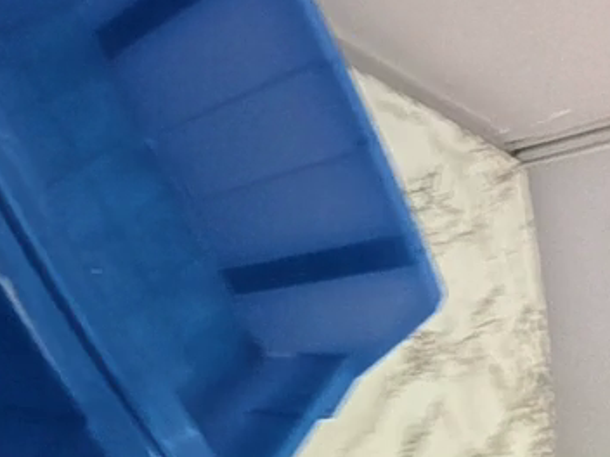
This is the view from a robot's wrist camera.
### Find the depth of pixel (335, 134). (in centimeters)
22.9cm

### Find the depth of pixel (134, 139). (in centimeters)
26.9cm

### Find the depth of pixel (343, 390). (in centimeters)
28.0cm

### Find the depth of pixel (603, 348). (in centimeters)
76.8cm

